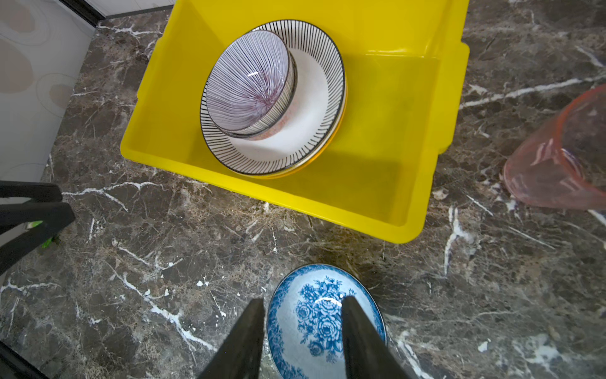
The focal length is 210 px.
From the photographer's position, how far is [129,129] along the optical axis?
0.280 metres

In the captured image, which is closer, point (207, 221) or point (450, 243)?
point (450, 243)

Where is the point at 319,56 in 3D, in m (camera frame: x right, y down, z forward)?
(0.022, -0.160, 0.277)

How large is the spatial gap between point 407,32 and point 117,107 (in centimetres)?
56.3

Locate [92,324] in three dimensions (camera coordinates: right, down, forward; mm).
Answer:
(-360, 219, 363)

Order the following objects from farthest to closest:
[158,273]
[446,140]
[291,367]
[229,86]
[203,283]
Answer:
[158,273], [203,283], [229,86], [291,367], [446,140]

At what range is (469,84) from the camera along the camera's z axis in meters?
0.262

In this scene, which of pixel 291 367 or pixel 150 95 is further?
pixel 150 95

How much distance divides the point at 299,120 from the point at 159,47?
8.61 inches

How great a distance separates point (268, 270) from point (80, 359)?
0.369 m

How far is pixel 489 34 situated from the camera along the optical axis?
26.7 centimetres

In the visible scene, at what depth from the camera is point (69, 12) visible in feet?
1.787

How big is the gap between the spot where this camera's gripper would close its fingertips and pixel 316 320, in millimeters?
186

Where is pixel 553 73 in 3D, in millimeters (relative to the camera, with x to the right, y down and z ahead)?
(282, -120, 239)

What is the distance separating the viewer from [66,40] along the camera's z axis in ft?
1.789

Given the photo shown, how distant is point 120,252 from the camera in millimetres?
376

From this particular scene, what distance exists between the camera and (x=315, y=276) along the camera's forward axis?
24.7 cm

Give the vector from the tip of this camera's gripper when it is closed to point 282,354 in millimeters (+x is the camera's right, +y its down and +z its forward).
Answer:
(-20, 111, 124)

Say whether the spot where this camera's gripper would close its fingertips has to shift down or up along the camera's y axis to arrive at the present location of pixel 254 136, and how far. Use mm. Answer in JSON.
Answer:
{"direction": "up", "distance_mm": 103}

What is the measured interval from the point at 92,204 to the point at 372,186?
0.527 metres

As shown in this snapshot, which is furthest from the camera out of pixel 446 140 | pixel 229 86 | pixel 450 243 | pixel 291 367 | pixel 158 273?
pixel 158 273

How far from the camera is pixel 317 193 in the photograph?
287mm

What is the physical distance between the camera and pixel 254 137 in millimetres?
239

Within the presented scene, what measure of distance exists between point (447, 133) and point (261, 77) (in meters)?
0.220

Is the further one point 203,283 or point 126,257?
point 126,257

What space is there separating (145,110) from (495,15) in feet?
1.541

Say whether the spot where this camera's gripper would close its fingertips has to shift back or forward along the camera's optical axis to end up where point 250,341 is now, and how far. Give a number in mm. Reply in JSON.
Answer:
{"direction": "back", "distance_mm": 23}
